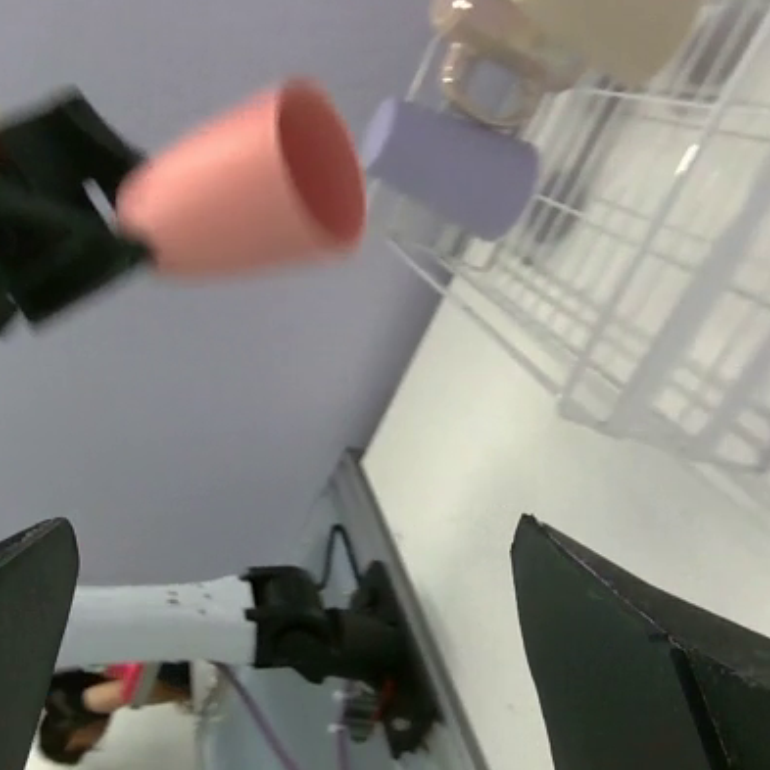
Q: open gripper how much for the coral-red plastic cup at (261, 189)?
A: 7 centimetres
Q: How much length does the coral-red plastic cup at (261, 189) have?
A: 10 centimetres
